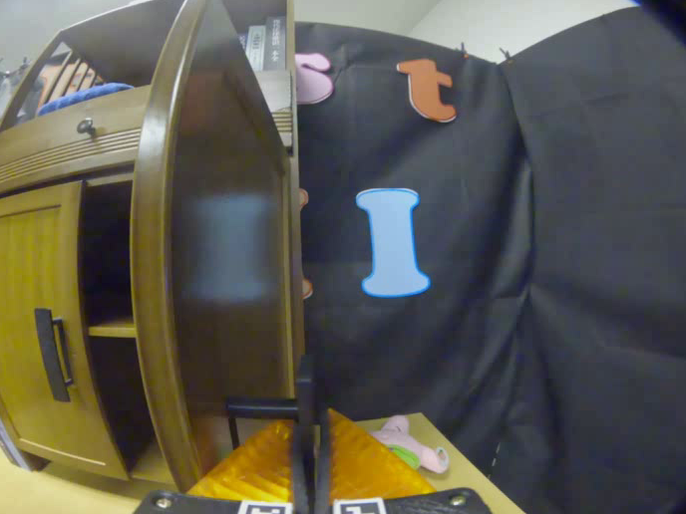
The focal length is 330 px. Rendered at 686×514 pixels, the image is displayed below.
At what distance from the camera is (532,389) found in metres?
0.577

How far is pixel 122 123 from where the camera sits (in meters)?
0.238

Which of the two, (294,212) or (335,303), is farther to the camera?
(335,303)

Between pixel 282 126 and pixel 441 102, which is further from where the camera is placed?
pixel 441 102

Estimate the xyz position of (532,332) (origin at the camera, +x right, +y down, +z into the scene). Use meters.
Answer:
(0.430, 0.178, 0.597)

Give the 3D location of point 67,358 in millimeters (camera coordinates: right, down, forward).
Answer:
(-284, 113, 217)

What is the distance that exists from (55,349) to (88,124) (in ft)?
0.865

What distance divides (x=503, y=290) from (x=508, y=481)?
0.593m

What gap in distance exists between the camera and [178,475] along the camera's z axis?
3.38 inches

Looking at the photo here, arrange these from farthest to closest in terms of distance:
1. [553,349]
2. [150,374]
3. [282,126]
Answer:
[553,349] → [282,126] → [150,374]

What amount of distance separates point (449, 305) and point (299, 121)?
51.5 cm

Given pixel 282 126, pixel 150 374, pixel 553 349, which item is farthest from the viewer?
pixel 553 349

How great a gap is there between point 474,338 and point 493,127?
555 millimetres

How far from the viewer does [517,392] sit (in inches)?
23.89

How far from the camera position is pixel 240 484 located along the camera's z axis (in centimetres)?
7.0

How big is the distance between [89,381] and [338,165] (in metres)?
0.564

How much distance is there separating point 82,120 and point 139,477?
1.569 ft

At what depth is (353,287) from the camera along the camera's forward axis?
57.8 centimetres

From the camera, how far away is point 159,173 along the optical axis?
0.094 metres

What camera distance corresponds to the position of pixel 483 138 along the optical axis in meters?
0.638

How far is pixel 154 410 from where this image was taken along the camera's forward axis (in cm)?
8.9

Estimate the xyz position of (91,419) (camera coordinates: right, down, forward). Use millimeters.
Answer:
(-273, 198, 218)

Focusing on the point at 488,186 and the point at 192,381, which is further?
the point at 488,186
